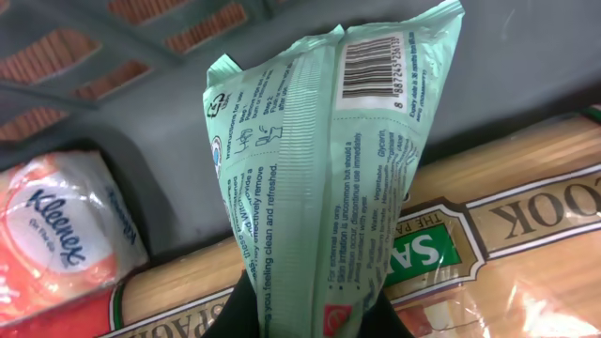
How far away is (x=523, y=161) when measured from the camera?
9.1 centimetres

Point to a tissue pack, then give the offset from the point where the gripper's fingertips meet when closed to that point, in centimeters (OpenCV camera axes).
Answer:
(56, 234), offset (-8.8, -1.0, 1.5)

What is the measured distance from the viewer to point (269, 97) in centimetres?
8.1

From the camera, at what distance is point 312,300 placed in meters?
0.064

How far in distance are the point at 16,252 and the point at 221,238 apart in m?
0.072

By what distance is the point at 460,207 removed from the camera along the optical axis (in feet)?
0.297

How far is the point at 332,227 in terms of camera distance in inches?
2.69

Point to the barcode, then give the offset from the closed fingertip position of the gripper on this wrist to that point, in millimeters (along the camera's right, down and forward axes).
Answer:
(370,65), offset (19, -61, -15)

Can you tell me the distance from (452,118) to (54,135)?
153 mm

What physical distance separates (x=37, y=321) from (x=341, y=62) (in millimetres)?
152

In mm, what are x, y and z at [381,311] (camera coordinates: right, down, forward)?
(16, 29, 63)

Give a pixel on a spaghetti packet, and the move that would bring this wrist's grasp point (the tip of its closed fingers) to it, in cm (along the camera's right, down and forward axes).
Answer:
[508,234], offset (5.9, -1.6, -1.0)

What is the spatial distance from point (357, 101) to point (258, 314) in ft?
0.175

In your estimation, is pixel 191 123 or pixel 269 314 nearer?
pixel 269 314

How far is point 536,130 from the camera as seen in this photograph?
3.84 inches

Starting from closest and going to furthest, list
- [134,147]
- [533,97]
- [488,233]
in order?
[488,233] → [533,97] → [134,147]

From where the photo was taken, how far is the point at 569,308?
8.3 centimetres

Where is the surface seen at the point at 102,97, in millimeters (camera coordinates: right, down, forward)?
(-71, -26, 108)

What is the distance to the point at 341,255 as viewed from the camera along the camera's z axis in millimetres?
67

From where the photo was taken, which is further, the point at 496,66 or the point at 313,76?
the point at 496,66
